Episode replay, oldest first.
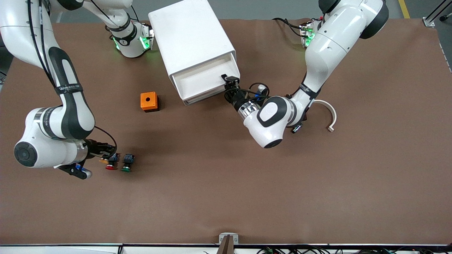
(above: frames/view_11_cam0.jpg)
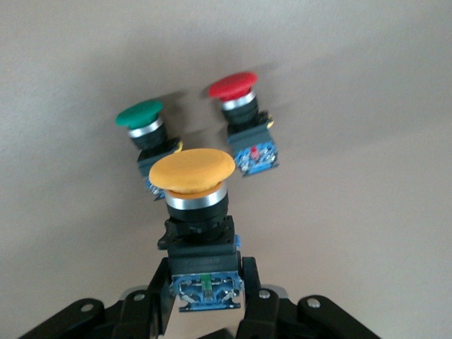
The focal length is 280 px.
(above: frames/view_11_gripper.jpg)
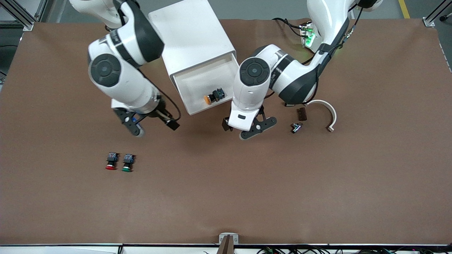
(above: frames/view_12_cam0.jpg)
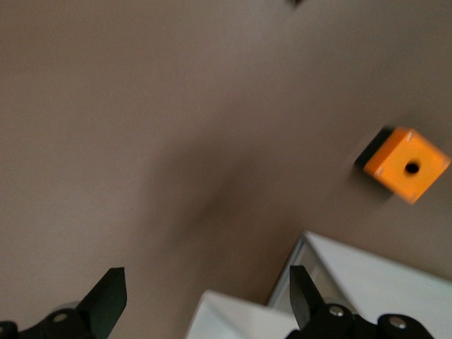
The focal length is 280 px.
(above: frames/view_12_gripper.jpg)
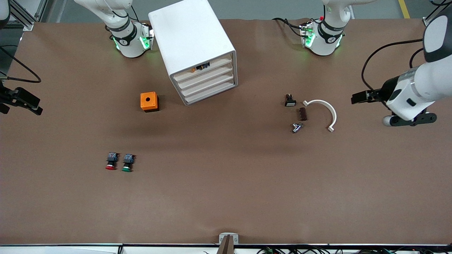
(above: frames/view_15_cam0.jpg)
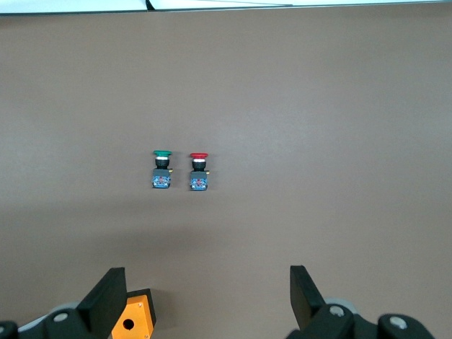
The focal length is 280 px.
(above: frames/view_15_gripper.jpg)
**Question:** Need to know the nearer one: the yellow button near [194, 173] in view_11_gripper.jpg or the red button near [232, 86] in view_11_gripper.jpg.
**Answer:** the yellow button

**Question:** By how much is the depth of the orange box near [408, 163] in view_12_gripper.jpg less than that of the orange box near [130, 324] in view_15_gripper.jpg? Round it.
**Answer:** 0.17 m

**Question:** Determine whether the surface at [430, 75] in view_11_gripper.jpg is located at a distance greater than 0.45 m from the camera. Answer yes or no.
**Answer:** no

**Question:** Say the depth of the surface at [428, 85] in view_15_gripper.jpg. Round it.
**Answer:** 0.61 m

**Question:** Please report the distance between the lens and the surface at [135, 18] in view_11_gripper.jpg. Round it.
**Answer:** 0.21 m

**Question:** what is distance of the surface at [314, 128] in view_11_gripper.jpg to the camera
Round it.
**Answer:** 0.25 m

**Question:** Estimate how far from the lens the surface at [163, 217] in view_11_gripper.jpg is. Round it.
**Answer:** 0.29 m

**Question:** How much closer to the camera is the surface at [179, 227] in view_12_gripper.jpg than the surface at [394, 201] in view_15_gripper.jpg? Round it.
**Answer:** 0.15 m

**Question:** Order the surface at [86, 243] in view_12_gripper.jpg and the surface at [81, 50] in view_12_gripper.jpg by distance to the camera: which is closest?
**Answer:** the surface at [81, 50] in view_12_gripper.jpg

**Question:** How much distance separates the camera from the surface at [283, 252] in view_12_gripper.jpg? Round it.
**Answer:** 0.48 m

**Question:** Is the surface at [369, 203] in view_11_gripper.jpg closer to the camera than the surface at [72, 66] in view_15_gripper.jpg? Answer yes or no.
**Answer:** yes

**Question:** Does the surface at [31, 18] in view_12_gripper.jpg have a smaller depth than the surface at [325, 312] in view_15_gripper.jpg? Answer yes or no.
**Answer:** no

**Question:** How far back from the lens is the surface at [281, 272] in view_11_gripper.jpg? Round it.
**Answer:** 0.32 m

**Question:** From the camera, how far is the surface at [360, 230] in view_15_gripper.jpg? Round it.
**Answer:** 0.62 m

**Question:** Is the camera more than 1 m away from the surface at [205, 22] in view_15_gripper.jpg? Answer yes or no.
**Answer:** no

